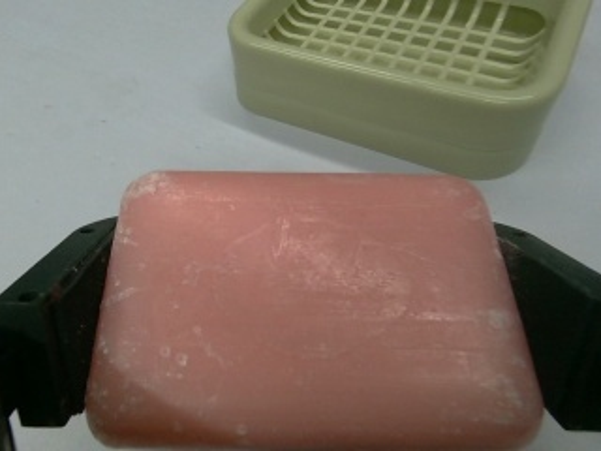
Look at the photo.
(1) Estimate the camera's range to the dish @ (372,104).
Solution: 147 millimeters.
(2) From where this photo was taken, how far away is the spot at pixel (586,177)?
Solution: 151 millimeters.
(3) Does the spot at pixel (436,294) sit beyond the 40 millimeters mark from the camera? True or false?
Solution: True.
(4) Does the spot at pixel (53,410) fall at a range of less than 40 millimeters from the camera? True or false?
Solution: False.
(5) Could you estimate how far the spot at pixel (209,42) is from the camera?
Solution: 212 millimeters.
